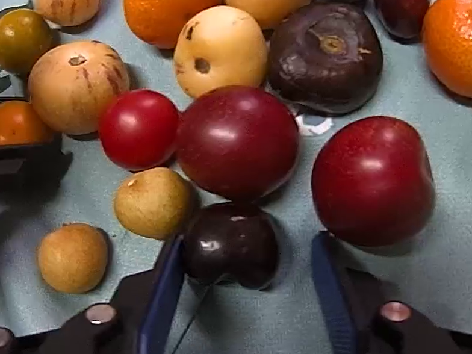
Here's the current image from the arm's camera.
> distance camera the small dark fruit at (232, 238)
Give it in meters. Digits only.
0.110
> Width of the small dark fruit at (232, 238) please. Give it in meters. Digits only.
0.030
